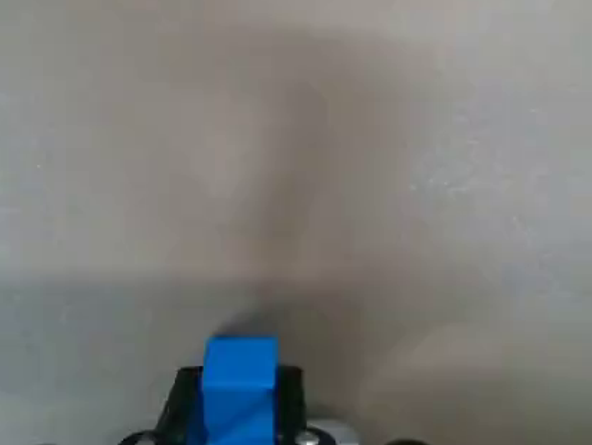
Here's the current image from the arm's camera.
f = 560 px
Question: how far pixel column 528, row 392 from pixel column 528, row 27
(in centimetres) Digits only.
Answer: 10.4

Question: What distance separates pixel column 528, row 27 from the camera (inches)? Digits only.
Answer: 4.8

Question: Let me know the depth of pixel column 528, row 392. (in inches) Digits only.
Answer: 6.5

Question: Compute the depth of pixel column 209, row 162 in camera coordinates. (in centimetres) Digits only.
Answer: 13.4

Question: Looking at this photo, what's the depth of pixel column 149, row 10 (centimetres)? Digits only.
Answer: 11.8

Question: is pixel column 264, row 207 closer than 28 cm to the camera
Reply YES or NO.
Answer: YES

